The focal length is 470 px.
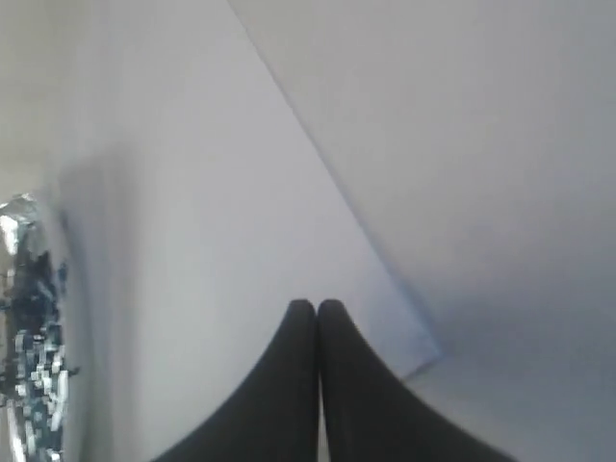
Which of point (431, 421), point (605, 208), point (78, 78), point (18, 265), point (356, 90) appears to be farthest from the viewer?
point (18, 265)

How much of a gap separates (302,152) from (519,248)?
7.7 centimetres

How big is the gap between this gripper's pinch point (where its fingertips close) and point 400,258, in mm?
32

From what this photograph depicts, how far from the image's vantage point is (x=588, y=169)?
0.093 m

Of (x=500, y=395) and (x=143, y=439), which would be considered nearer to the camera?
(x=500, y=395)

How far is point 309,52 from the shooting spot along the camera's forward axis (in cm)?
15.4

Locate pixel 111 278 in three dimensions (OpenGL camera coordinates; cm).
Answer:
(-11.5, -4.0, -28.1)

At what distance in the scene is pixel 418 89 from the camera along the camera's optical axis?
0.123 m

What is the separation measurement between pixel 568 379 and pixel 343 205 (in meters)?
0.072

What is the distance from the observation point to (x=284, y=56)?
16.5 centimetres

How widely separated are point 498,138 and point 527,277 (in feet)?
0.103

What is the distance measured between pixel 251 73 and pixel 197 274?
0.089 metres

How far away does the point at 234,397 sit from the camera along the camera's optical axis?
0.075m

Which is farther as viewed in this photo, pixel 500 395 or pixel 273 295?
pixel 273 295

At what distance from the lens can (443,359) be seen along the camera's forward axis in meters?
0.117

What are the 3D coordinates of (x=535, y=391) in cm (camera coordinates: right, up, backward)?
(4.8, -3.8, -10.1)

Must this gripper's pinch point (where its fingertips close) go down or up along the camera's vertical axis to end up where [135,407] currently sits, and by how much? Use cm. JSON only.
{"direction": "down", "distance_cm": 6.9}

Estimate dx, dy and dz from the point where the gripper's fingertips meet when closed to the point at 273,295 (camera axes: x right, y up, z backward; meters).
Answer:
(-0.013, 0.004, -0.049)

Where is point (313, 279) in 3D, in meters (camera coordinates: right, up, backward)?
(0.002, -0.022, -0.153)

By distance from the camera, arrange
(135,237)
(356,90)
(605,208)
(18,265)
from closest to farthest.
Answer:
(605,208)
(356,90)
(135,237)
(18,265)

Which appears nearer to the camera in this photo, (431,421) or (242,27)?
(431,421)

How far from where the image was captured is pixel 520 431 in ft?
0.340

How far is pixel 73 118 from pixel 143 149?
0.378ft

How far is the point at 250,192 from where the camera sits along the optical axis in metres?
0.180

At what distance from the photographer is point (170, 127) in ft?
0.753

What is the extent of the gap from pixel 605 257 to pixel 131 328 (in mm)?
232

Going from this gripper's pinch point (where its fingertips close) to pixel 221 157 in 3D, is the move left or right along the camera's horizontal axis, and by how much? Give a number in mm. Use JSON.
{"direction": "left", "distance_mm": 37}
